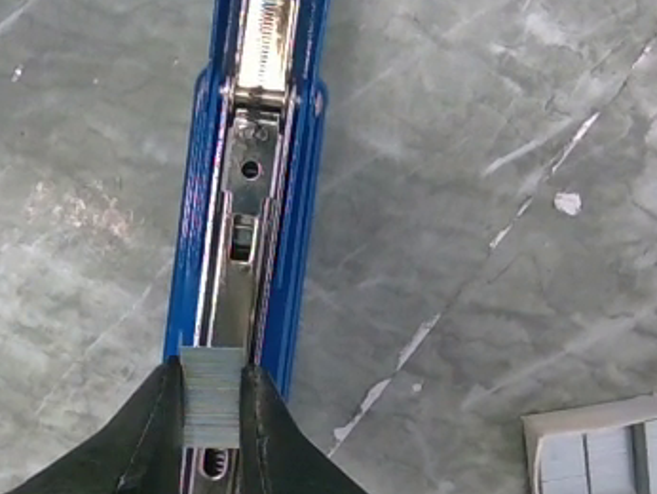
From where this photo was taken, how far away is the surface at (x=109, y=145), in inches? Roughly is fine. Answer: I'd say 7 in.
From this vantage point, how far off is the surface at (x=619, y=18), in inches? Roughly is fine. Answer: The surface at (x=619, y=18) sits about 7 in away.
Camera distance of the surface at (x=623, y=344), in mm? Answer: Somewhere near 207 mm.
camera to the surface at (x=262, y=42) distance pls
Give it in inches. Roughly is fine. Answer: Close to 6 in.
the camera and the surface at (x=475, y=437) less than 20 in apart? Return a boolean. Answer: True
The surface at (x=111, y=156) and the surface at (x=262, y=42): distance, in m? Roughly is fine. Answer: I get 0.05 m.
